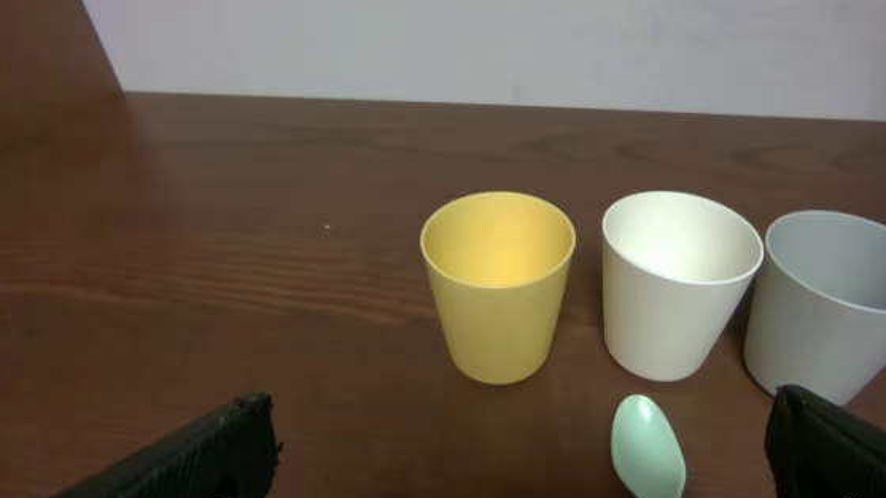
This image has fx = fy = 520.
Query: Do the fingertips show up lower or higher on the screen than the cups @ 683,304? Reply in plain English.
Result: The fingertips are lower in the frame.
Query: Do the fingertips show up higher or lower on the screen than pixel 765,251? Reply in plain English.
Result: The fingertips are lower in the picture.
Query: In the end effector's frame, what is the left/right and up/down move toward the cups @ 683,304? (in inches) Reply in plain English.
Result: The in-plane displacement from the gripper axis to the cups @ 683,304 amounts to 3.1 in to the right and 2.3 in down.
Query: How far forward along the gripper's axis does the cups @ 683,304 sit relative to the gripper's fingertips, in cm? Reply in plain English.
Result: Depth-wise, along the approach, the cups @ 683,304 lies in front of the fingers by 12.5 cm.
